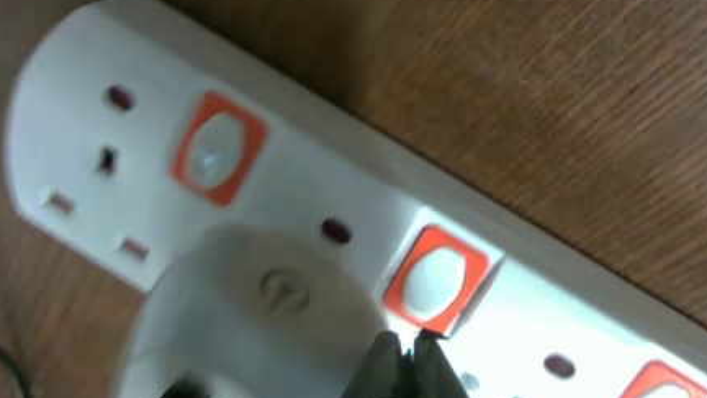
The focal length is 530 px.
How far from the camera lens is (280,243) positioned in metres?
0.106

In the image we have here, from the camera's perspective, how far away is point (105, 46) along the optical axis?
0.118 metres

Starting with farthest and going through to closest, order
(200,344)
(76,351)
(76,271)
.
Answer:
(76,351), (76,271), (200,344)

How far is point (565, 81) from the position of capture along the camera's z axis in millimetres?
106

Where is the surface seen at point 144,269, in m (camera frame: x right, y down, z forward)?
(-0.053, 0.018, 0.144)

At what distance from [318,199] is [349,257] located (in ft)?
0.047

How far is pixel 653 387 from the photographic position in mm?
107

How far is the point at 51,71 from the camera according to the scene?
124 mm

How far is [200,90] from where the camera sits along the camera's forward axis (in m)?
0.115

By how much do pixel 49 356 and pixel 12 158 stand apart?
0.436 ft

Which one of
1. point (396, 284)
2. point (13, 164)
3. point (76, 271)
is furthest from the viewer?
point (76, 271)

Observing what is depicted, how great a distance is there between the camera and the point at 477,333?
4.47 inches

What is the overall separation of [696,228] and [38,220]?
0.536 feet

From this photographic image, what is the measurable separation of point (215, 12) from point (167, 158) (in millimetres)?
38

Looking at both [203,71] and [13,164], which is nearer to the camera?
[203,71]

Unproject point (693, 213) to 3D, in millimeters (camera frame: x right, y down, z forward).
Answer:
(74, 3, 109)

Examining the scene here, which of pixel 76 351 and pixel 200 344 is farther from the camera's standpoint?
pixel 76 351

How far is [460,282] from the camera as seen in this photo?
11.1 cm

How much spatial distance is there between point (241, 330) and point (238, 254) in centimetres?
1.4

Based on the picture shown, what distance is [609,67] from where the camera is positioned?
10.1 centimetres

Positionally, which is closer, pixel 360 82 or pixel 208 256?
pixel 208 256

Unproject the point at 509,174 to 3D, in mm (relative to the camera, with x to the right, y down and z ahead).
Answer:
(36, -6, 121)
